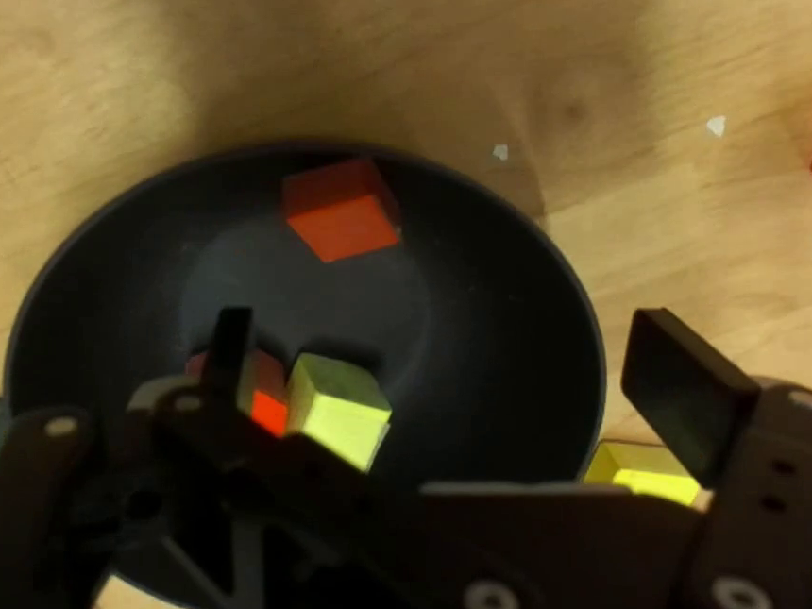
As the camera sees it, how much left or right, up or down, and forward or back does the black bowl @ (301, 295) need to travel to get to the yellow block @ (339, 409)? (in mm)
13 mm to the right, 38 mm down, 20 mm back
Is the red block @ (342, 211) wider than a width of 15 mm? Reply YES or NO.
YES
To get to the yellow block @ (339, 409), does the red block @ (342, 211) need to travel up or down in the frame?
down
